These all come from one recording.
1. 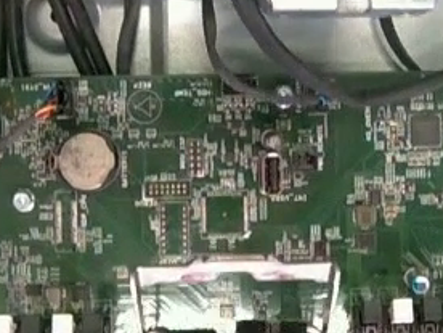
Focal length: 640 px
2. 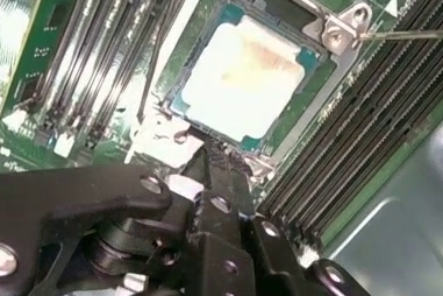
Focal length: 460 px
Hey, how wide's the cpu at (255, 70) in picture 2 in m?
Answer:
roughly 0.043 metres
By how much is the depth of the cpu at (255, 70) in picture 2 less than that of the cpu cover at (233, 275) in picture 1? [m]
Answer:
0.029 metres
